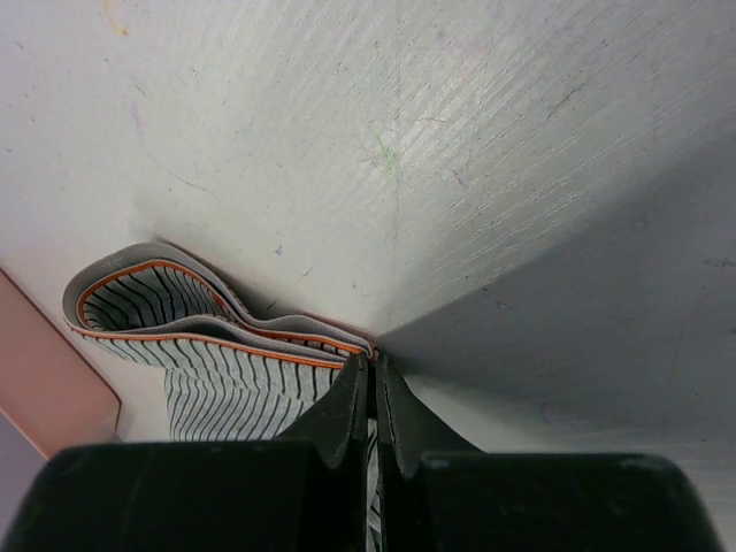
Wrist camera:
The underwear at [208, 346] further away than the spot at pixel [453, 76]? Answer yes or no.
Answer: yes
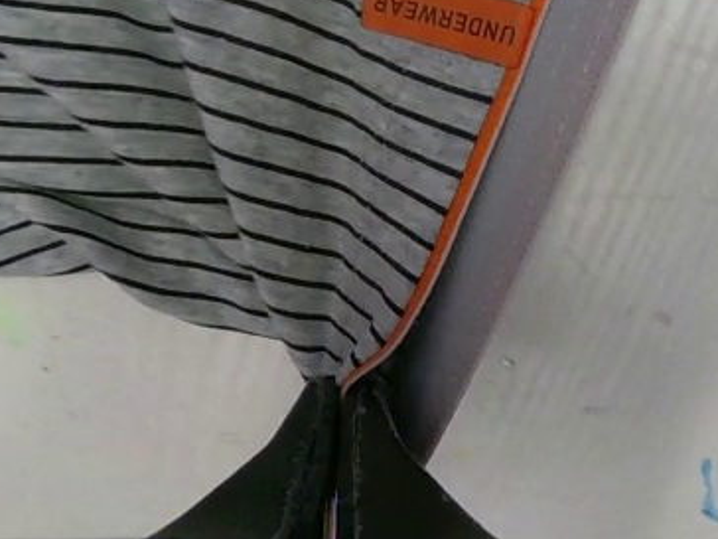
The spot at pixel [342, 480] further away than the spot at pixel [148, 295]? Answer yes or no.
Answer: no
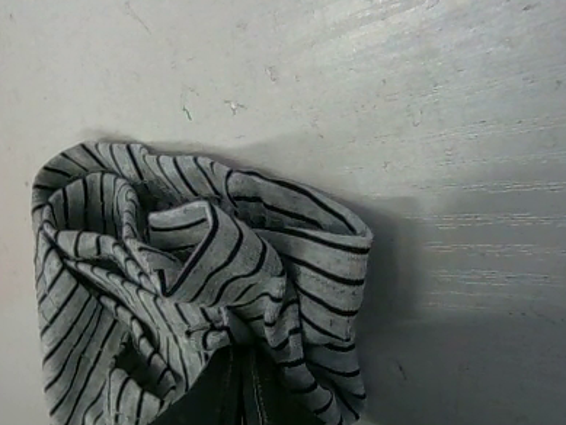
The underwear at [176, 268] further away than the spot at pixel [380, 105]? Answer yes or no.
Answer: yes
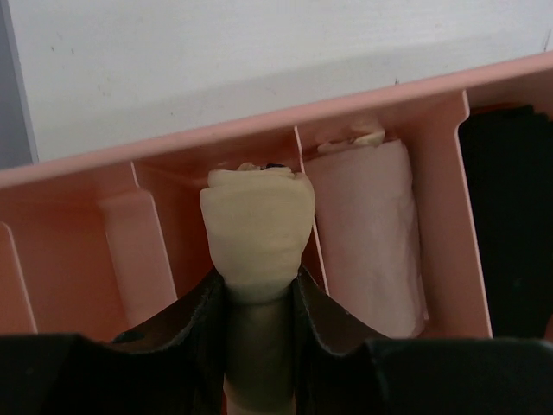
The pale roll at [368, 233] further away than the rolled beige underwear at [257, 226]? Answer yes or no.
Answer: yes
